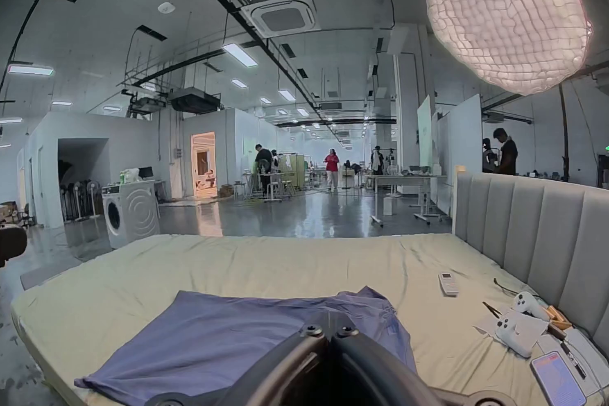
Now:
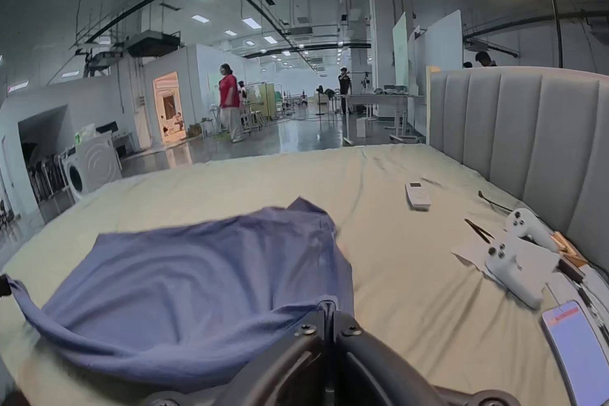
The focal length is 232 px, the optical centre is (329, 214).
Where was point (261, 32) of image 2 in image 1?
[294, 103]
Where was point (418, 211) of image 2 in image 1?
[449, 297]
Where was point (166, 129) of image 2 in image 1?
[198, 184]
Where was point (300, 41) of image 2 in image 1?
[330, 114]
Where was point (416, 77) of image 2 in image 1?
[439, 157]
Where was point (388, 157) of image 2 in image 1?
[423, 248]
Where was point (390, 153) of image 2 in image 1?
[424, 243]
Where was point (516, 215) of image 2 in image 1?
[520, 297]
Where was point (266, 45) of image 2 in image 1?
[297, 116]
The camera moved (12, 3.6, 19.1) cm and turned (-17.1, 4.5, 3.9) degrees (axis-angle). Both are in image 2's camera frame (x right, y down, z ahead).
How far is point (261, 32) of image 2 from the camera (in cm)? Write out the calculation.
Same point in image 1: (294, 103)
Lens distortion: too large to triangulate
Depth by eye ≈ 564.4 cm
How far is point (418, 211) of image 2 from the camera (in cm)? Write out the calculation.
Same point in image 1: (449, 297)
Lens distortion: too large to triangulate
Depth by eye ≈ 48.2 cm
